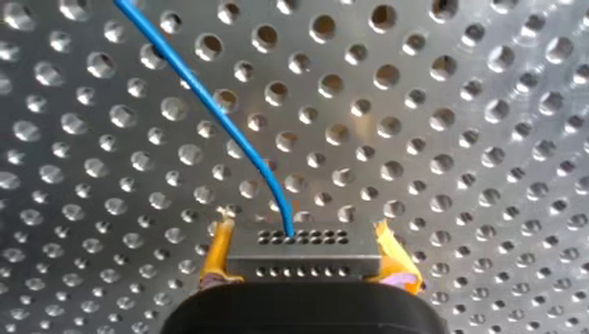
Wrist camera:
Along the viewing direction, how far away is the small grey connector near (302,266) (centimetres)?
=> Estimated at 11.1 cm.
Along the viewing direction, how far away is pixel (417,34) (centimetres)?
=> Estimated at 14.4 cm.
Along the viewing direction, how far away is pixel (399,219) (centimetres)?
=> Estimated at 18.7 cm.
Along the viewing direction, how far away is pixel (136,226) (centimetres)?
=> Estimated at 19.1 cm.
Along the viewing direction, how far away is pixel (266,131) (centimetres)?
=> Estimated at 16.4 cm.
